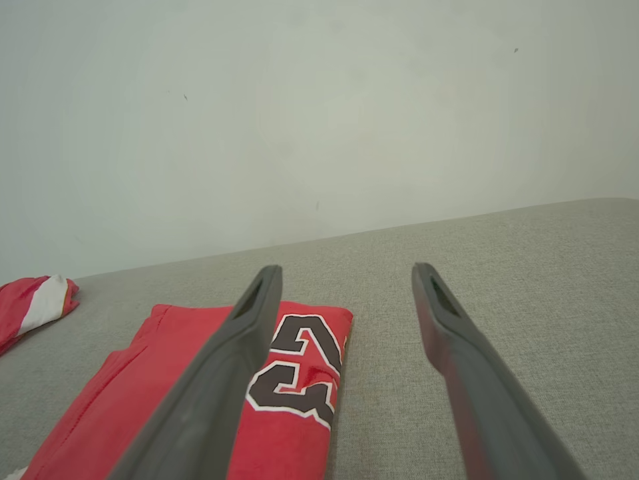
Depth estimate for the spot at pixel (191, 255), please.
I'd say 776 mm.
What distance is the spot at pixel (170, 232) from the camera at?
Around 764 mm.
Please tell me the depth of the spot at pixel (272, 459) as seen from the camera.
That's 171 mm.
